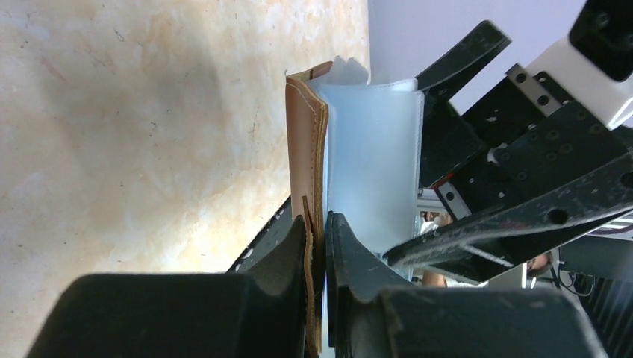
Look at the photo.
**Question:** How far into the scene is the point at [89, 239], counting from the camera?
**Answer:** about 15.5 cm

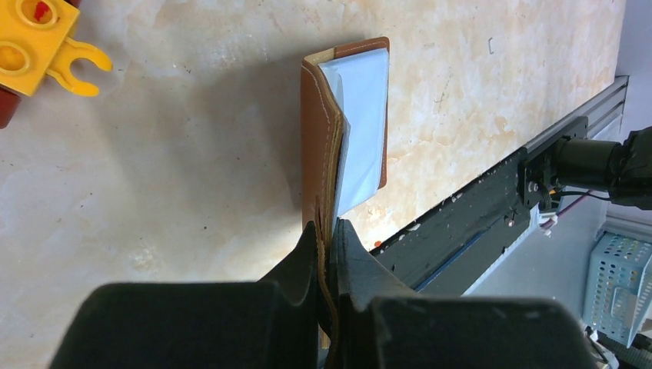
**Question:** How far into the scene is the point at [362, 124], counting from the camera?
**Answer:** about 19.5 cm

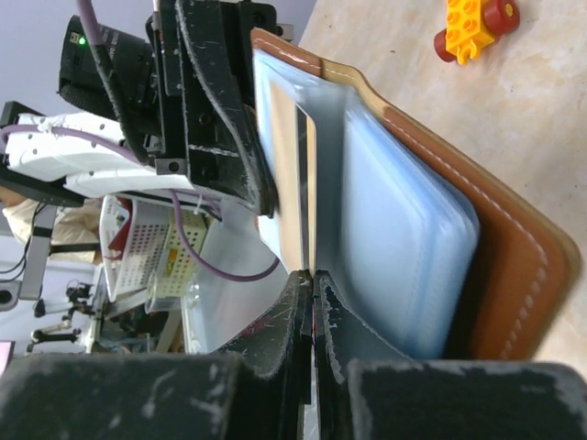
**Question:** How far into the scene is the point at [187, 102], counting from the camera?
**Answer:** about 22.2 cm

